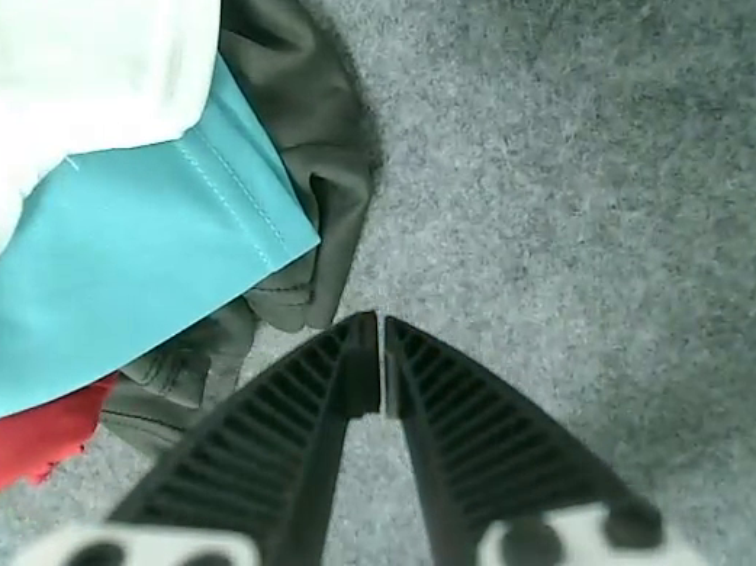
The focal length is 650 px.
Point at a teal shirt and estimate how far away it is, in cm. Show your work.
Position in the image: (116, 263)
Endpoints: (45, 178), (153, 347)
Apparent span = √((153 − 45)² + (347 − 178)²) = 201 px
Physical span ≈ 5.3 cm
Distance = focal length × physical span / apparent span = 650 × 5.3 / 201 = 17.1 cm
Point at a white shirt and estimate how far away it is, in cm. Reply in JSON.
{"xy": [73, 31], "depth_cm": 17.0}
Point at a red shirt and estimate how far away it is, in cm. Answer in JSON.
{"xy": [13, 457], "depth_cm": 18.0}
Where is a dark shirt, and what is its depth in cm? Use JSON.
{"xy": [305, 160], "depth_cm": 19.6}
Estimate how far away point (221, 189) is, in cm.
18.2
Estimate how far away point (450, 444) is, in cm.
8.9
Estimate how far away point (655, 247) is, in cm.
23.3
